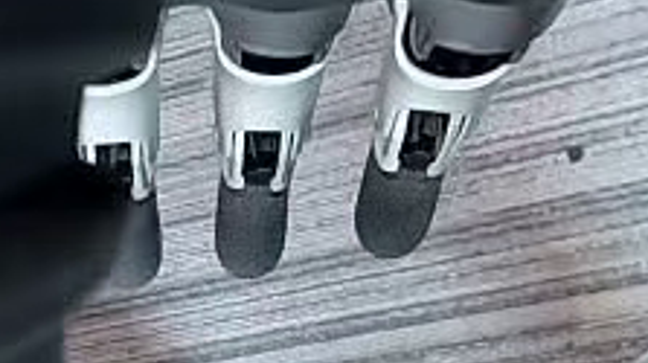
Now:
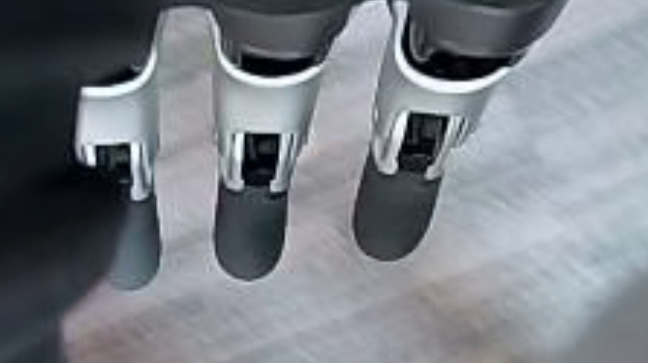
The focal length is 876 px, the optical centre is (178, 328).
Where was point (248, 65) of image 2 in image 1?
on the gripper
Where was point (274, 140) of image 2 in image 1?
on the gripper
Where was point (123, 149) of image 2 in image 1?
on the gripper
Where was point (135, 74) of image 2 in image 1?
on the gripper
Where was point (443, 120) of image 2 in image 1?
on the gripper
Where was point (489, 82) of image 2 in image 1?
on the gripper
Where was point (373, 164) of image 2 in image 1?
on the gripper
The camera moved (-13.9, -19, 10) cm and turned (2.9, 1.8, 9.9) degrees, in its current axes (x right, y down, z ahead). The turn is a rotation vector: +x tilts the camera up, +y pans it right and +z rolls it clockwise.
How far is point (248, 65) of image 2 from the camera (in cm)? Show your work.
In image 1: it moves with the camera, so can't triangulate
Depth by eye ≈ 14.8 cm
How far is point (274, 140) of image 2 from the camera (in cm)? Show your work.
In image 1: it moves with the camera, so can't triangulate
Depth by eye ≈ 16.8 cm
